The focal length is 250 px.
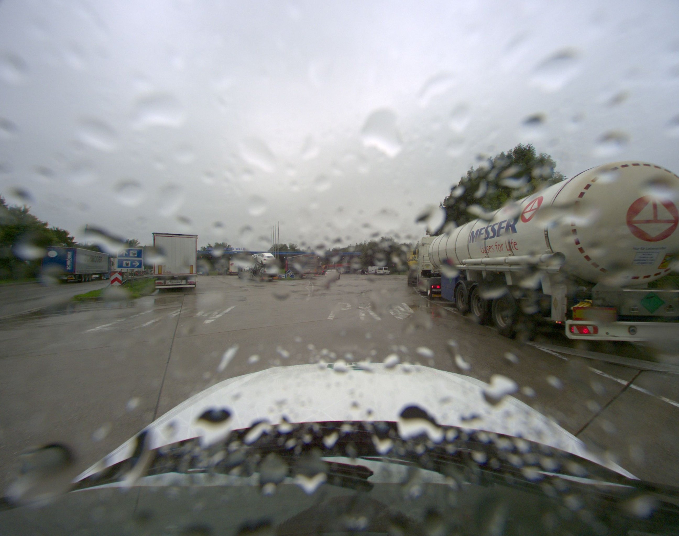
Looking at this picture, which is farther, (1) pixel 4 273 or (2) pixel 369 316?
(1) pixel 4 273

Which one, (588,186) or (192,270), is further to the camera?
(192,270)

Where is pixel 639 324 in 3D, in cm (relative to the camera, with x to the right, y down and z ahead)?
(434, 84, 374)

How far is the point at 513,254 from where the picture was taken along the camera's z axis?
568cm

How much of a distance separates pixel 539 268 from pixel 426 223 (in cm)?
4877

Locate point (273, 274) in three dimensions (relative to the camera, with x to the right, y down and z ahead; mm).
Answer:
(-8964, 1017, 32210)

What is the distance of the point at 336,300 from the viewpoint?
11935 millimetres

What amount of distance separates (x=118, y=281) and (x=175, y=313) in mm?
10623

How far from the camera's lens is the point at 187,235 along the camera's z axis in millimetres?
17907

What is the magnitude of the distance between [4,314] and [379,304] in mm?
13498

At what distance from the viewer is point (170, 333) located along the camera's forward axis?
5.96 metres

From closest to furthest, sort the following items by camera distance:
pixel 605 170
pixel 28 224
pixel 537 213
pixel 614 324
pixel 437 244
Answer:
pixel 614 324 < pixel 605 170 < pixel 537 213 < pixel 437 244 < pixel 28 224

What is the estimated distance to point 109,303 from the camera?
15.2 meters

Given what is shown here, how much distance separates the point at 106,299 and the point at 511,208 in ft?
67.5

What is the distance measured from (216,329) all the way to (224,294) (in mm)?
10188

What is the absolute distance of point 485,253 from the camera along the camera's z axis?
7.00 metres

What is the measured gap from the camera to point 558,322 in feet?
12.8

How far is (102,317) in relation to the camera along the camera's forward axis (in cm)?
1496

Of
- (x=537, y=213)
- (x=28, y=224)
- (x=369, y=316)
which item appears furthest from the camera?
(x=28, y=224)

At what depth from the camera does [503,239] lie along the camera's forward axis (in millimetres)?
5966

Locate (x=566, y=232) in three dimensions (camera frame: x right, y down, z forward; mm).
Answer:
(3708, -556, 4246)

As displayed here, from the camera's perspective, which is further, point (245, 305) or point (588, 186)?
point (245, 305)

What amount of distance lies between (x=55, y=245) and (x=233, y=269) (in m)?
37.2
